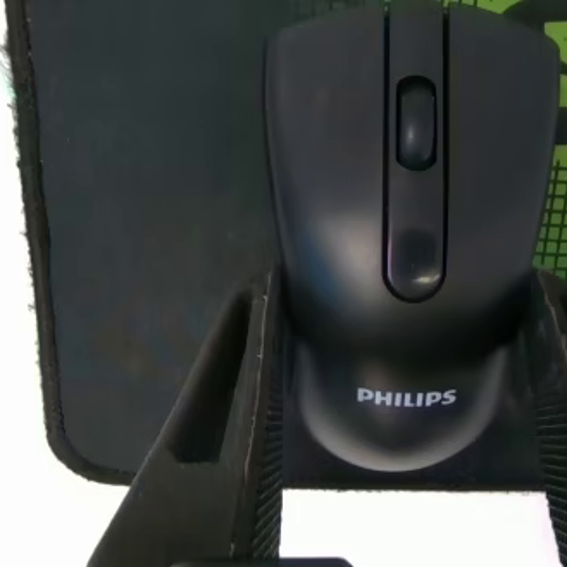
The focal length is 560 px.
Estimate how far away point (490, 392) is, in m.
0.122
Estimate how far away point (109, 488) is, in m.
0.156
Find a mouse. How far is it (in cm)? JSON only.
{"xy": [412, 95], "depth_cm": 9.7}
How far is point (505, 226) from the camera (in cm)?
10.4
